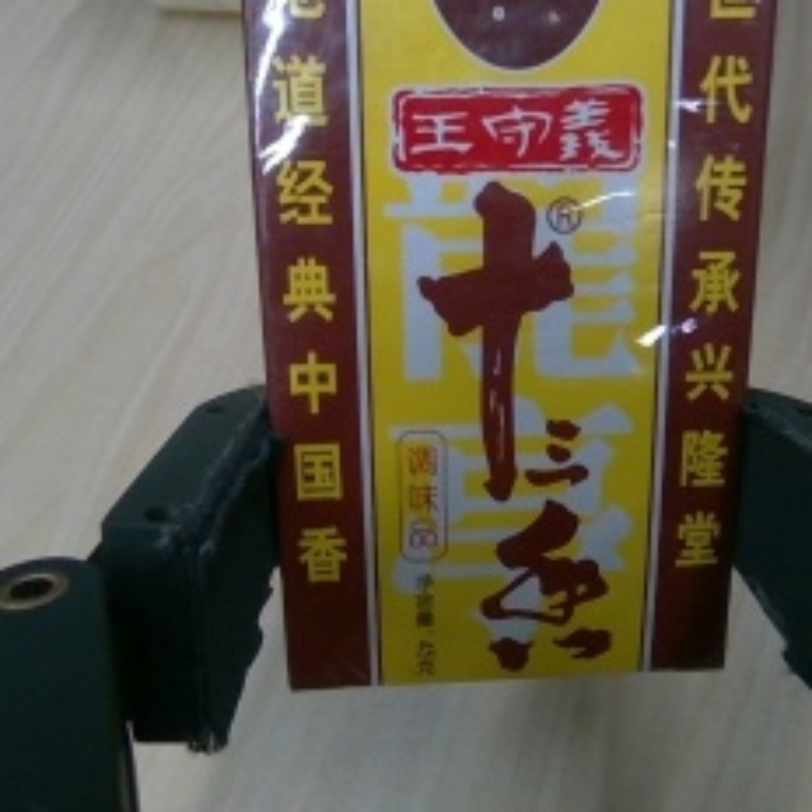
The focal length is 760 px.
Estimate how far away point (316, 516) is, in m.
0.088
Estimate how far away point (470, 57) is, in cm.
7.7
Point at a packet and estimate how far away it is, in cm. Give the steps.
Position in the image: (512, 120)
Edges: (264, 330), (747, 330)
Span in the image = 747 - 264 = 483 px
Physical span ≈ 5.4 cm
Depth = focal length × physical span / span in the image = 760 × 5.4 / 483 = 8.5 cm
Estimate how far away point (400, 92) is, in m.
0.078
